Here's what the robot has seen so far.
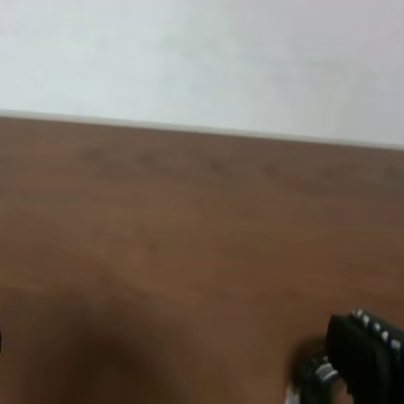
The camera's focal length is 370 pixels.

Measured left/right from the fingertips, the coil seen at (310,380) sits five inches right.
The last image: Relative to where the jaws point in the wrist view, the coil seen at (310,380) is nine inches down.
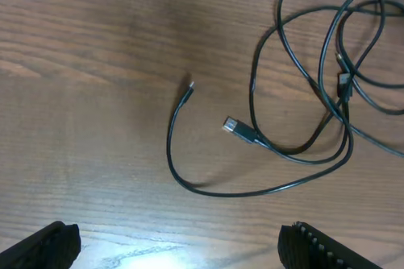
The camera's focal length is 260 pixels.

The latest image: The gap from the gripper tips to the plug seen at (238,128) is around nine inches.
